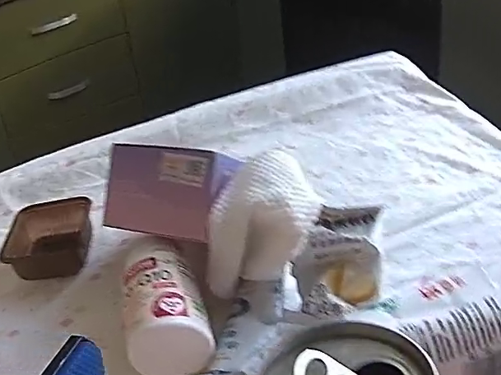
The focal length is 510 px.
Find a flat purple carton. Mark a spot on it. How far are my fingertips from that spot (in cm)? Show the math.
Where the fingertips would meet: pixel (300, 336), depth ≈ 13.1 cm
Flat purple carton: pixel (164, 188), depth ≈ 29.8 cm
Ahead = object depth - fingertip depth = 29.8 - 13.1 = 16.7 cm
Right of the fingertips ≈ -8.3 cm
Down from the fingertips ≈ -4.4 cm
Distance = √(ahead² + right² + down²) = √(16.7² + (-8.3)² + (-4.4)²) = 19.2 cm
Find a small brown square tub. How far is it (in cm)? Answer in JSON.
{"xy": [48, 235], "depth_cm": 37.4}
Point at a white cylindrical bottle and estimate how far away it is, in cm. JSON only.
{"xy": [166, 308], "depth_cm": 25.1}
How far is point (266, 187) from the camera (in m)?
0.282
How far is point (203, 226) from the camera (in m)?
0.291
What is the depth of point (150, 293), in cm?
26.3
